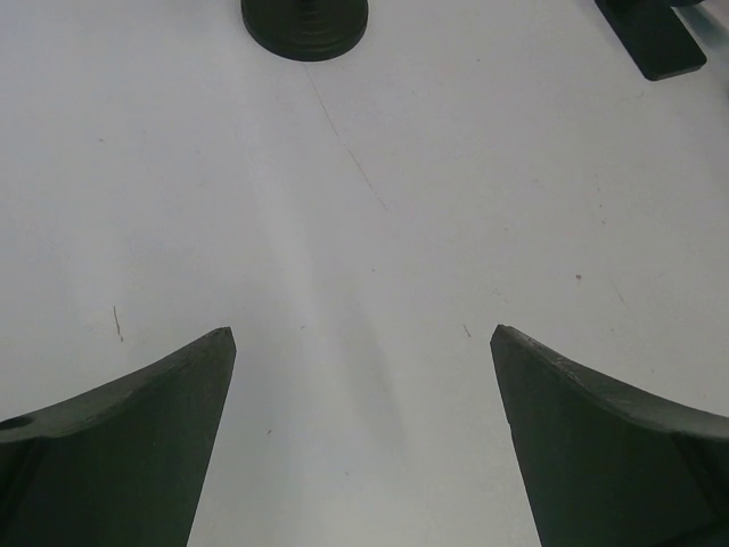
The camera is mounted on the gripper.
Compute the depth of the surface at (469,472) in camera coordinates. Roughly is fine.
29 centimeters
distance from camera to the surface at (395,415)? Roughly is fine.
30 centimeters
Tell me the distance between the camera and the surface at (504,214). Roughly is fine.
36 centimeters
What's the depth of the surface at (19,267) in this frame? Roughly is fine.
30 centimeters
